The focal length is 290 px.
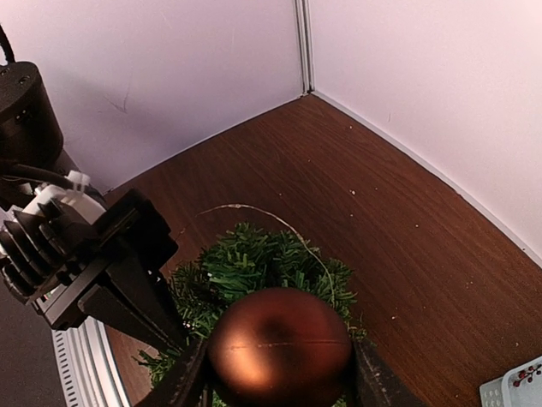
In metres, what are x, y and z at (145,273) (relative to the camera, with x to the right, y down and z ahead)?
(-0.068, 0.038, 0.146)

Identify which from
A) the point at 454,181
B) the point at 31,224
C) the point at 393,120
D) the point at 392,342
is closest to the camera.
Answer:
the point at 31,224

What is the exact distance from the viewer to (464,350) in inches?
12.83

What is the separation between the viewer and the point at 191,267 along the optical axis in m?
0.279

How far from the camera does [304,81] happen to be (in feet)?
2.755

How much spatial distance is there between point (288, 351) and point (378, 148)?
622 mm

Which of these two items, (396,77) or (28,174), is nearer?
(28,174)

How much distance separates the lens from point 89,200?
13.3 centimetres

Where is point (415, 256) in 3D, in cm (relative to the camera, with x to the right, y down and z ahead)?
(24.2, 8.9, 44.0)

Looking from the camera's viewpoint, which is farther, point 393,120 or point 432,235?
point 393,120

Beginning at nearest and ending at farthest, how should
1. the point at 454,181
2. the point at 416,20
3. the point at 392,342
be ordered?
the point at 392,342
the point at 416,20
the point at 454,181

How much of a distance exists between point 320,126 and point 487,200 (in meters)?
0.429

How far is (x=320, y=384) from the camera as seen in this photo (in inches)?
2.60

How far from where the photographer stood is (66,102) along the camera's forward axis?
1.661ft

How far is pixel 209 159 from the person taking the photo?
66.8 cm

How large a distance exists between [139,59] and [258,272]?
1.925 feet

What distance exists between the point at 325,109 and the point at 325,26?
0.747 ft

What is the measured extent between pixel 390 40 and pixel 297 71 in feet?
1.158

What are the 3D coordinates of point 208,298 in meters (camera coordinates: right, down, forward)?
(-0.054, 0.081, 0.236)

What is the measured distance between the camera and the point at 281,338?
0.070 meters

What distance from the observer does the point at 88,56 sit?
1.573ft

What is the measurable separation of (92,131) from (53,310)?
599 mm

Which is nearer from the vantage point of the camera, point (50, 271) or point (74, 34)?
point (50, 271)
